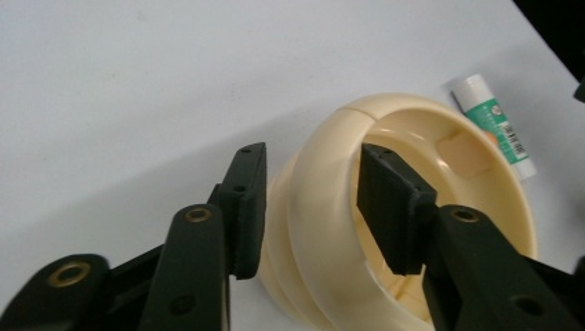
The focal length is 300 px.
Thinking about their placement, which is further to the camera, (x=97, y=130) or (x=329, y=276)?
(x=97, y=130)

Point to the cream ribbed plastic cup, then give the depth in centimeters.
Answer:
(324, 228), 8.3 centimeters

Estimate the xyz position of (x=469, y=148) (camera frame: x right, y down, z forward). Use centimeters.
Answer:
(7.5, -0.7, 12.6)

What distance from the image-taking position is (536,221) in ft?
0.85

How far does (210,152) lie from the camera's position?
7.10 inches

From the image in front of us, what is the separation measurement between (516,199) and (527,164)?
0.524 ft

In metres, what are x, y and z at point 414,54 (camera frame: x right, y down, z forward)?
(0.112, -0.103, 0.275)

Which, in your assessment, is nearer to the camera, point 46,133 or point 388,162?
point 388,162

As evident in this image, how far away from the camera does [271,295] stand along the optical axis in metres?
0.16

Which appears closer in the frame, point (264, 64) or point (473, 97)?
point (264, 64)

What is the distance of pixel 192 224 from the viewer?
70mm

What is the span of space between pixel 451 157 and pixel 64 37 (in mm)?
220

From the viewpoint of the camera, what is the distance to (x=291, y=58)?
0.736 ft

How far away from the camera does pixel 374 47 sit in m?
0.26

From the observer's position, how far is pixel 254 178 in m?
0.09

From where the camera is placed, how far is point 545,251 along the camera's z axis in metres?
0.25

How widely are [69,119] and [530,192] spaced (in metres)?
0.36

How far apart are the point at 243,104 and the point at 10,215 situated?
0.13 meters
